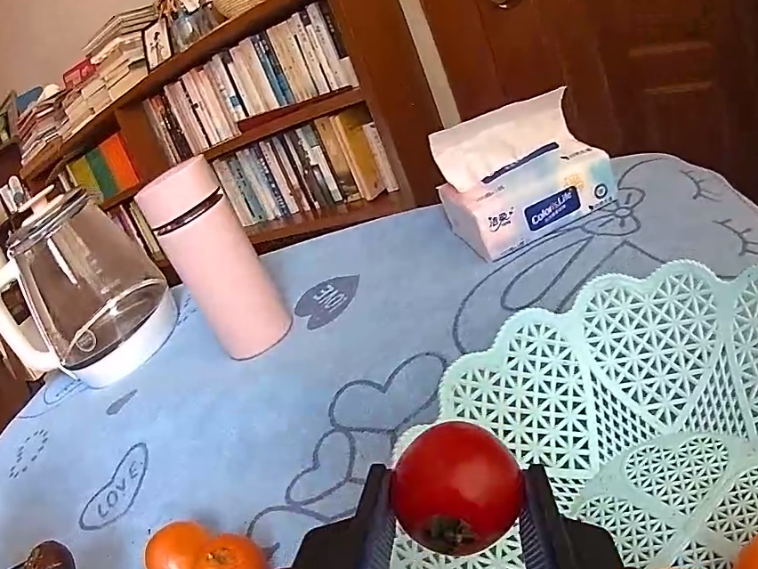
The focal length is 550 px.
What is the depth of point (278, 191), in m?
1.34
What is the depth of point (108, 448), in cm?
38.5
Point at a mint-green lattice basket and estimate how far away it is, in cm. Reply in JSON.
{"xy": [688, 410], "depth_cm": 23.7}
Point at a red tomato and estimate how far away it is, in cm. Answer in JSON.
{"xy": [455, 491], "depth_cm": 11.2}
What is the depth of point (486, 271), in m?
0.41
